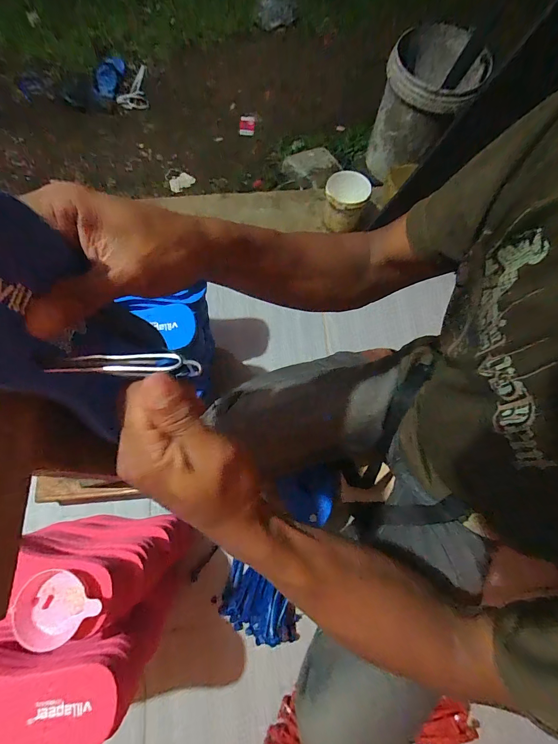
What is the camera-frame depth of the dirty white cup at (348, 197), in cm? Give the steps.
Edges: (348, 170), (348, 232)
Physical span across the view ≈ 18.5 cm
Span in pixels = 232 - 170 = 62 px
Focal length ≈ 340 px
Depth = focal length · physical span / span in pixels = 340 · 18.5 / 62 = 101.5 cm
